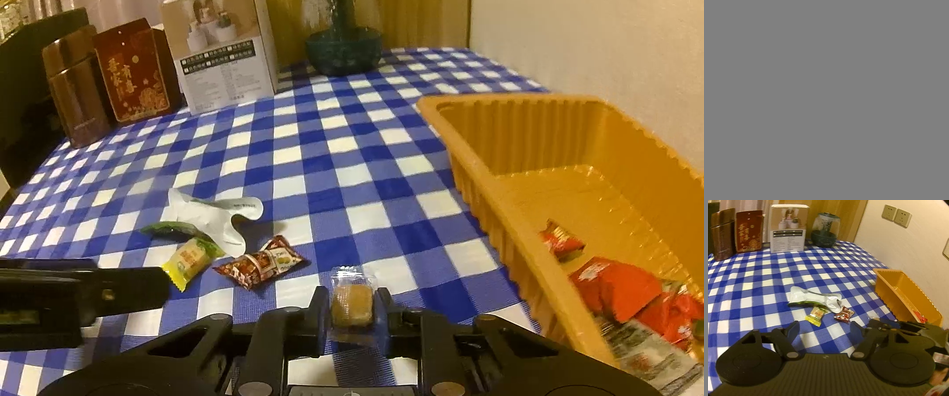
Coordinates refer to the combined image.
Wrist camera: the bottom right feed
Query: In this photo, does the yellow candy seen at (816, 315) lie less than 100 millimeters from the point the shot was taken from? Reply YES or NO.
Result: NO.
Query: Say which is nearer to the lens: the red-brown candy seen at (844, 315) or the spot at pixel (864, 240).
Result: The red-brown candy seen at (844, 315).
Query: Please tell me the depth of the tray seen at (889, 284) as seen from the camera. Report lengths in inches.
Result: 10.0 inches.
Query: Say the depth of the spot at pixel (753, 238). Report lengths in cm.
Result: 31.8 centimeters.
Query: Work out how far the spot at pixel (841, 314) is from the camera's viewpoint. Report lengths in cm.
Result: 22.5 centimeters.
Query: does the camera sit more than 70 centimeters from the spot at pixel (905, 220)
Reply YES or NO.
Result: NO.
